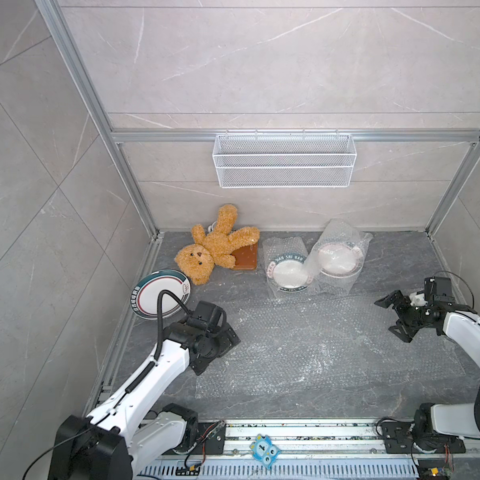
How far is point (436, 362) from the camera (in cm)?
87.3
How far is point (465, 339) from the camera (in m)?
0.57
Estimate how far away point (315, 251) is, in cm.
113.5
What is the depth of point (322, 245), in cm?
114.0
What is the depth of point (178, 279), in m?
1.05
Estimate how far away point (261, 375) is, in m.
0.84
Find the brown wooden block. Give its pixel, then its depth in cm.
(246, 256), 110.7 cm
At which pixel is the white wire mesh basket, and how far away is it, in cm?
(303, 155), 87.3 cm
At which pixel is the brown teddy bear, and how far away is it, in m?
(196, 260), 1.019 m
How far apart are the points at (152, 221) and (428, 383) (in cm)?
114.8
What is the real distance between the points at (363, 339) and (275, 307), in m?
0.30
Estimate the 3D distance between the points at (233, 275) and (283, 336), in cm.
30.2
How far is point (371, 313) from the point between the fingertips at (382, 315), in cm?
7.7
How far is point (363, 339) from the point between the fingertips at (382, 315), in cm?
9.8
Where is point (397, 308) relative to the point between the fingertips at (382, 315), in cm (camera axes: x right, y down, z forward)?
0.4, -4.1, -10.4
